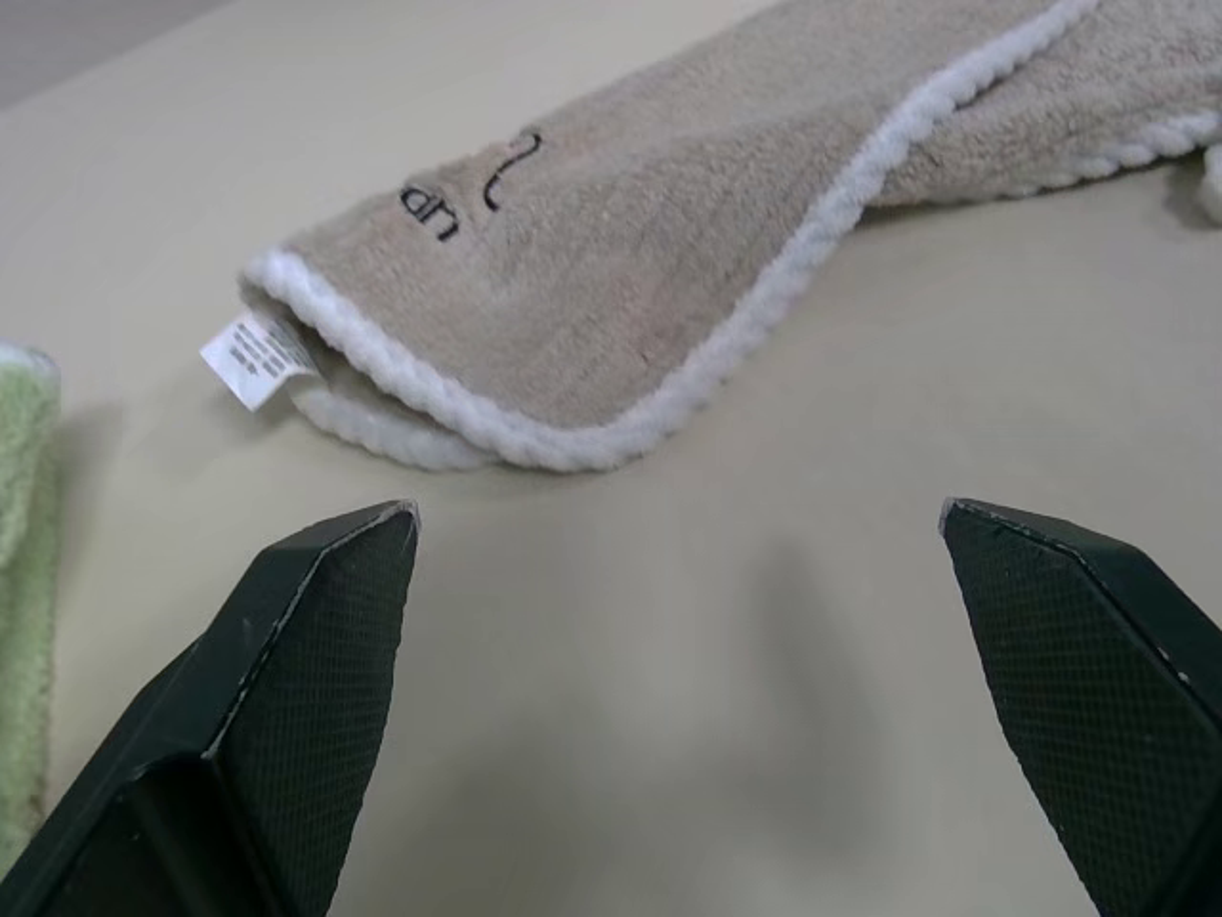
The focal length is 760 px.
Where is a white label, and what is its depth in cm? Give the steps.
Location: (258, 354)
Opposite edges: (228, 387), (296, 332)
Apparent span = √((296 - 228)² + (387 - 332)²) = 87 px
Actual span ≈ 2.2 cm
Distance from the camera = focal length · actual span / apparent span = 760 · 2.2 / 87 = 19.2 cm
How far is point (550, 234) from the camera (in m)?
0.197
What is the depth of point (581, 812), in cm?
12.3
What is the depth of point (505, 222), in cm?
19.9
